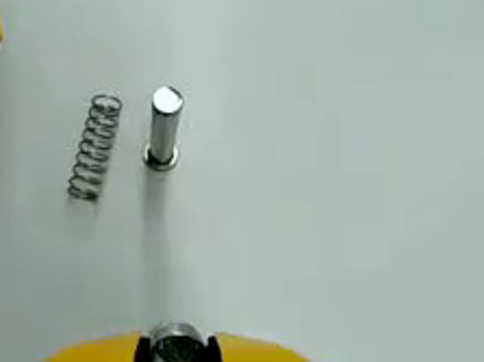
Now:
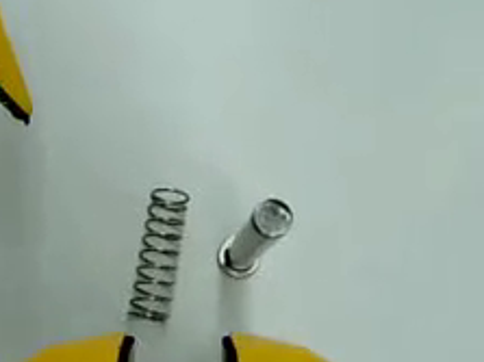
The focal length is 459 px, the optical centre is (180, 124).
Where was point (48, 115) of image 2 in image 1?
[14, 44]
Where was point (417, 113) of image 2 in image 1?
[334, 54]
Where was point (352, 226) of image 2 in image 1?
[263, 139]
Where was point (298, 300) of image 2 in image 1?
[210, 194]
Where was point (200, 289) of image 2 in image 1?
[128, 179]
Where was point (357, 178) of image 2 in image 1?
[270, 101]
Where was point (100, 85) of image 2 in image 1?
[62, 22]
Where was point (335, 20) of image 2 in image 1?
out of view
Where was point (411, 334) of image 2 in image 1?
[314, 236]
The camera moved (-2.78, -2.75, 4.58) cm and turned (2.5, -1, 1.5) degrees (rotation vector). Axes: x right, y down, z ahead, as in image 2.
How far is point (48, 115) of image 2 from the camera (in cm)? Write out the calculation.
In image 1: (14, 44)
Lens distortion: too large to triangulate
Estimated depth ≈ 20.2 cm
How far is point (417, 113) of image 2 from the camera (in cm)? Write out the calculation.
In image 1: (334, 54)
Lens distortion: too large to triangulate
Estimated depth ≈ 21.7 cm
